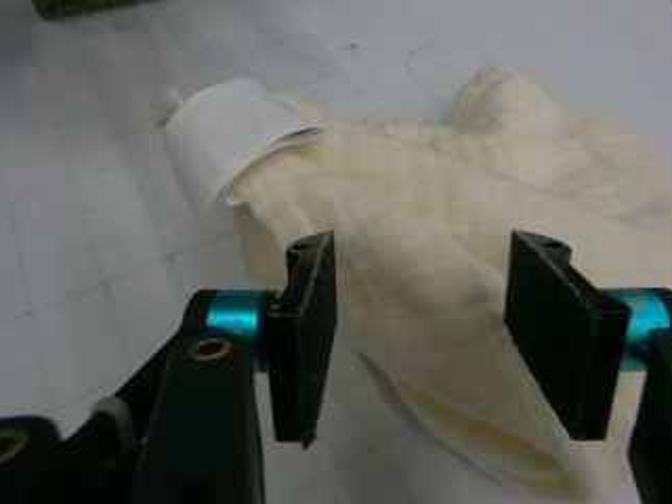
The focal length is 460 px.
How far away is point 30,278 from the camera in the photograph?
176 millimetres

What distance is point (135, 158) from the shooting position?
0.213 meters

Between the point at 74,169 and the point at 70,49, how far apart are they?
0.323ft

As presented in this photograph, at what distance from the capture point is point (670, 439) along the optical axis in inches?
2.29

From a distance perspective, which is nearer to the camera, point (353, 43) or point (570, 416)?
point (570, 416)

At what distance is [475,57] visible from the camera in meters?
0.265

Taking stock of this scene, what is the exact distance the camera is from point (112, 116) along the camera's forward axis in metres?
0.230

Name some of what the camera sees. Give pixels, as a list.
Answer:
- cloth (477, 179)

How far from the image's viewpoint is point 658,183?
15.7 centimetres

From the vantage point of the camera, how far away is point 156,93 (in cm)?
24.1

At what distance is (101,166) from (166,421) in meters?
0.184

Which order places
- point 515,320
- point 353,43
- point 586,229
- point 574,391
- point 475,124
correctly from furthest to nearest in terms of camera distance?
point 353,43
point 475,124
point 586,229
point 515,320
point 574,391

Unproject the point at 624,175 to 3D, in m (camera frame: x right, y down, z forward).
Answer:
(0.109, -0.029, 0.162)

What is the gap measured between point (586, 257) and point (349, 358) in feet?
0.268

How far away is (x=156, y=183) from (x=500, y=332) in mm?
163

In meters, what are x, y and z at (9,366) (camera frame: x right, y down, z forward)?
(-0.105, 0.037, 0.156)

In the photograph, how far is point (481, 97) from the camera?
0.195 meters

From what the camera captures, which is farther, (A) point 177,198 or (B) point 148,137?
(B) point 148,137
